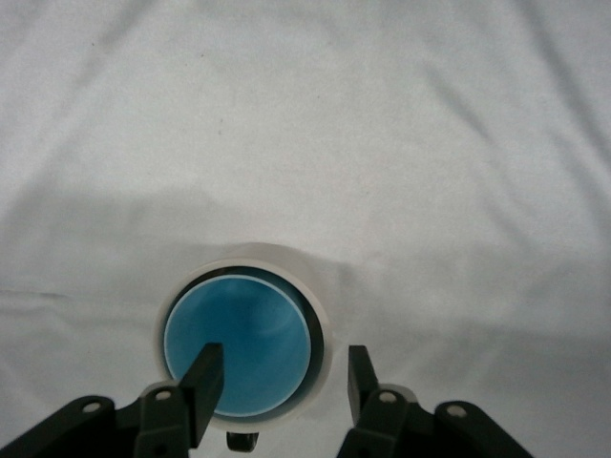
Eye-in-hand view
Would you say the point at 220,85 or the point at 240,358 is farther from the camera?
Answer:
The point at 220,85
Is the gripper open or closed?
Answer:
It is open.
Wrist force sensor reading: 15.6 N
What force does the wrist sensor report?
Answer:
15.6 N
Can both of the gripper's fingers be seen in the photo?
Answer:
Yes, both are visible.
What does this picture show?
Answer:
A round object with a pale rim and a blue disc inside it sits on a wrinkled whitish cloth, with two black gripper fingers at the bottom of the view.
